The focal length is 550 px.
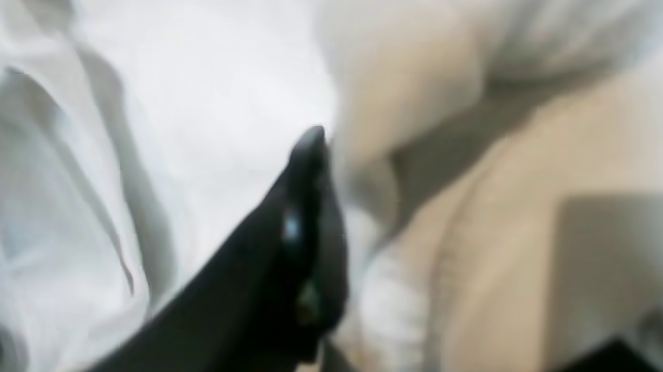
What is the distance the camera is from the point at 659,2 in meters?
0.096

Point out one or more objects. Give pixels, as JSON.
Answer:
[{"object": "T-shirt", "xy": [216, 51]}]

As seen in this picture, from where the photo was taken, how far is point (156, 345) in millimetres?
67

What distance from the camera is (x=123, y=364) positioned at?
6.4cm

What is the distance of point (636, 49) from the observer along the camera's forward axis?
101mm
